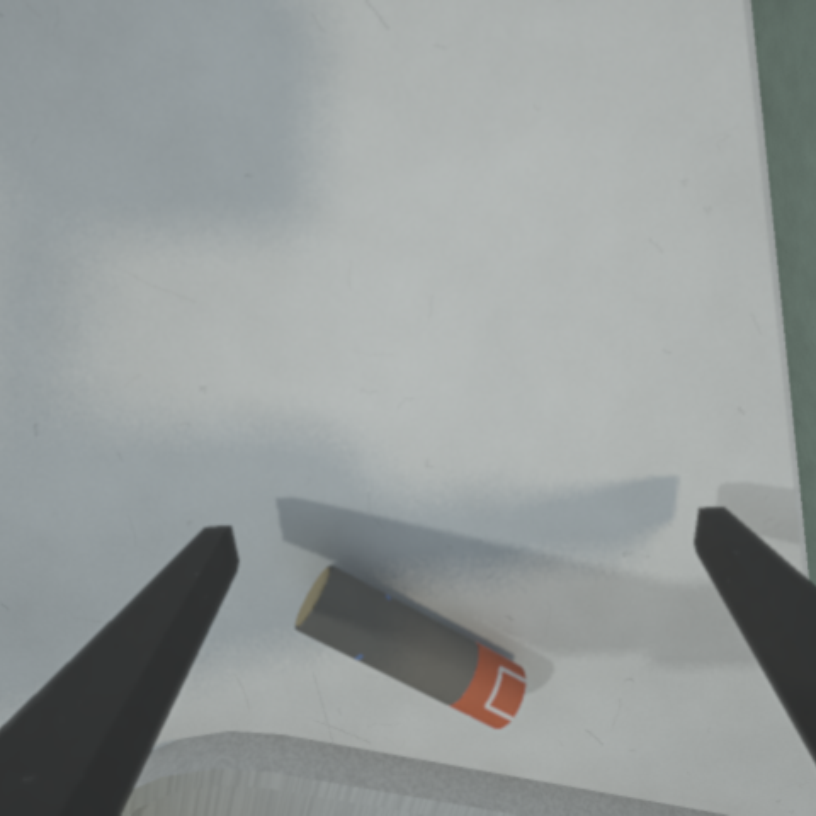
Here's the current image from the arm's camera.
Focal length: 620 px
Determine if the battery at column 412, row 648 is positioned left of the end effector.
yes

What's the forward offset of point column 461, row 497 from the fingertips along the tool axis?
around 1.2 cm

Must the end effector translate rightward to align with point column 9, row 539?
no

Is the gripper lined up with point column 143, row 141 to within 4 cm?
no

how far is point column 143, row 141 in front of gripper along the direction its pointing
around 1.3 cm

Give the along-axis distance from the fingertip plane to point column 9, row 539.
around 1.3 cm

